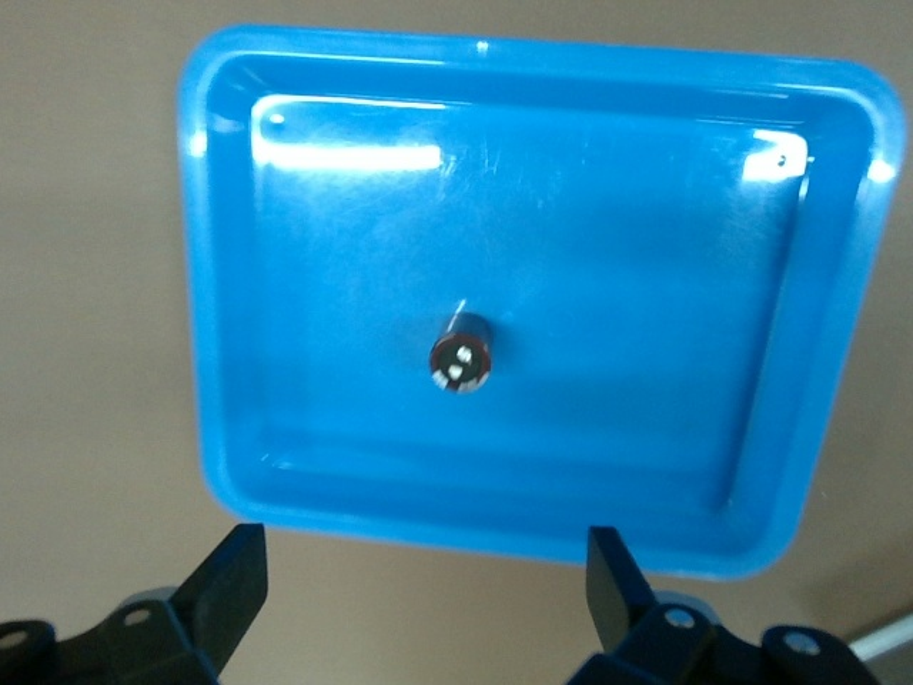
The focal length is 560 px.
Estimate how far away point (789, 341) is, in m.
0.29
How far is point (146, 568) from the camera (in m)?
0.38
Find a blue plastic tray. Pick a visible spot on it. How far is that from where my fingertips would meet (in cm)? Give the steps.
Where the fingertips would meet: at (426, 557), depth ≈ 16.4 cm
Blue plastic tray: at (658, 220), depth ≈ 28.8 cm
Forward = object depth − fingertip depth = 28.8 − 16.4 = 12.4 cm
Right of the fingertips ≈ 11.3 cm
Down from the fingertips ≈ -12.9 cm
Distance = √(forward² + right² + down²) = √(12.4² + 11.3² + (-12.9)²) = 21.2 cm
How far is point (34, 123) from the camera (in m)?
0.30
